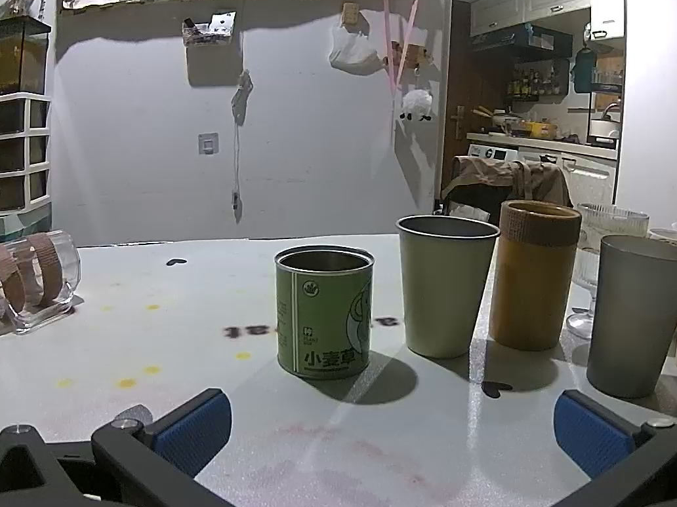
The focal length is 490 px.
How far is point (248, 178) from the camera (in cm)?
131.4
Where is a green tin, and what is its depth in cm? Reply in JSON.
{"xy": [322, 281], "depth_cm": 34.0}
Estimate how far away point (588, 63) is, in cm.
281.6
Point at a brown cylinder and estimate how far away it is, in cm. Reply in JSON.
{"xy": [537, 234], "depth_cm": 39.6}
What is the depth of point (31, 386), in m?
0.299
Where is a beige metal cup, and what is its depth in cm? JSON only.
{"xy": [446, 252], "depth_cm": 36.9}
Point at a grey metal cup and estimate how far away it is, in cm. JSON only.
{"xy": [643, 276], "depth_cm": 31.4}
